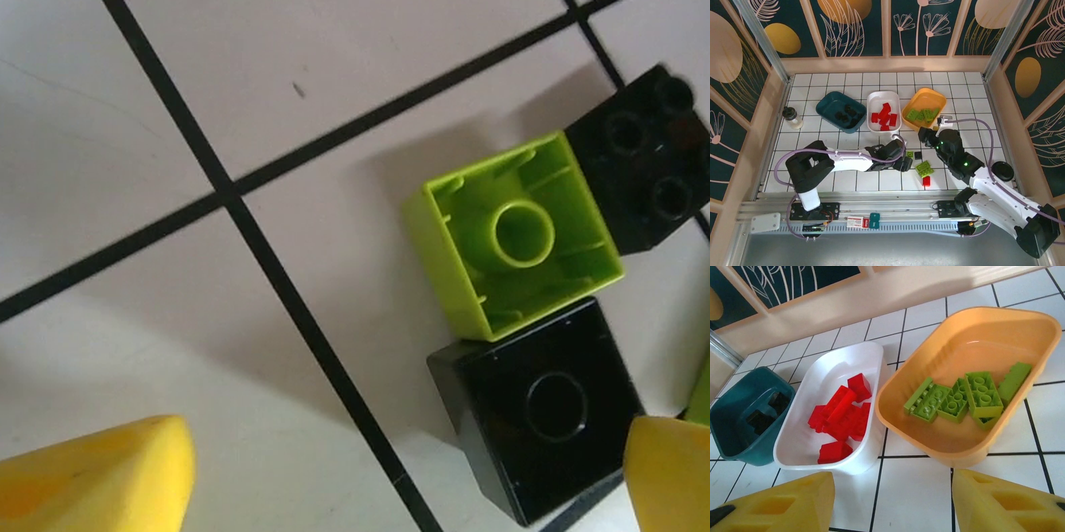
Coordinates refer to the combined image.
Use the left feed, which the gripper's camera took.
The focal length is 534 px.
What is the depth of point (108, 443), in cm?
7.9
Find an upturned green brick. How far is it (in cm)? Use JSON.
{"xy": [521, 239], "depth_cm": 11.3}
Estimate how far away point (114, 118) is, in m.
0.109
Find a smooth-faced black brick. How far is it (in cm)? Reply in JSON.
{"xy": [543, 407], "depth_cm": 10.1}
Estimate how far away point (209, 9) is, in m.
0.116
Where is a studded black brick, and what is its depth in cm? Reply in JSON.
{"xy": [651, 159], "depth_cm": 11.3}
